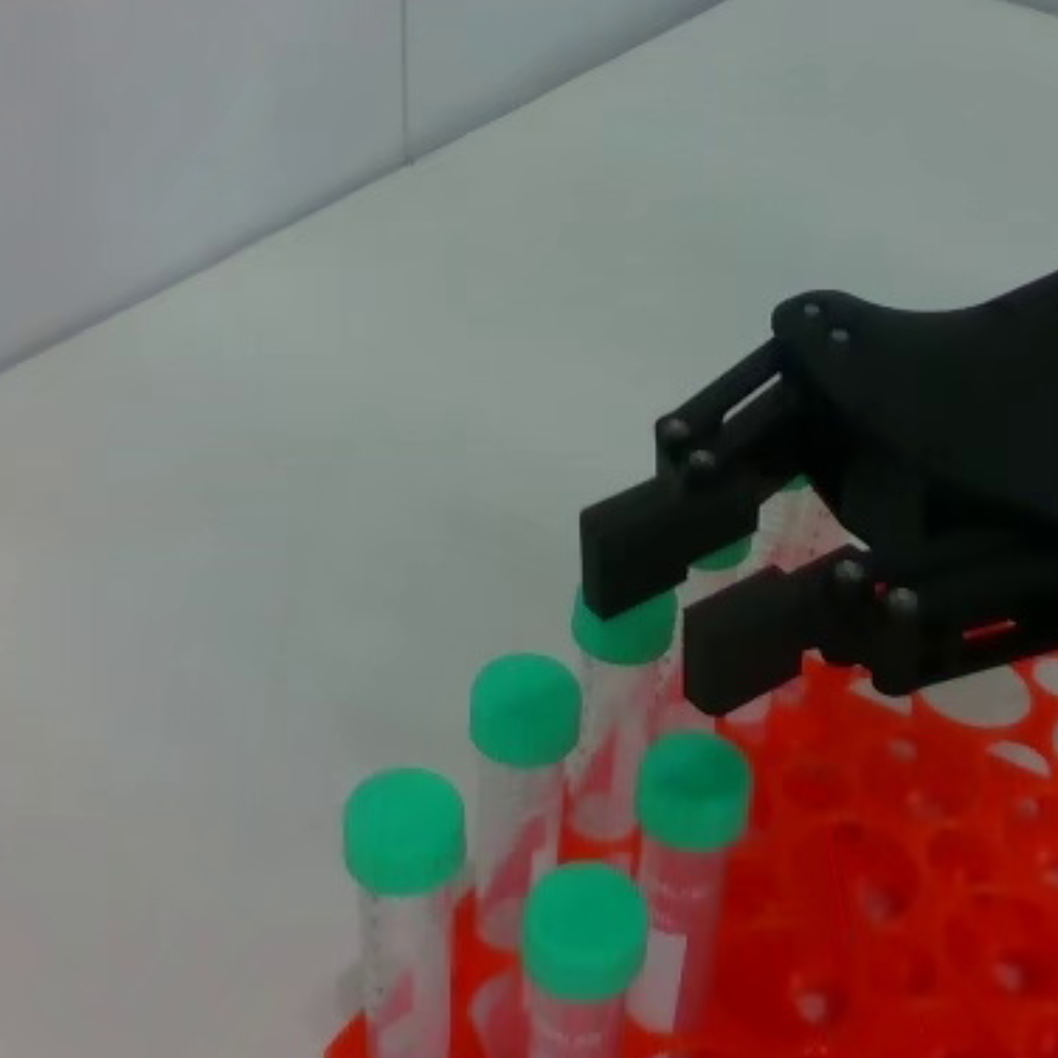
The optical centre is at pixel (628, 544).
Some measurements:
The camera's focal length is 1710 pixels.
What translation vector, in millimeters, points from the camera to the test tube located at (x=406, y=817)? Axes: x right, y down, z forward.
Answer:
(-38, 46, 292)
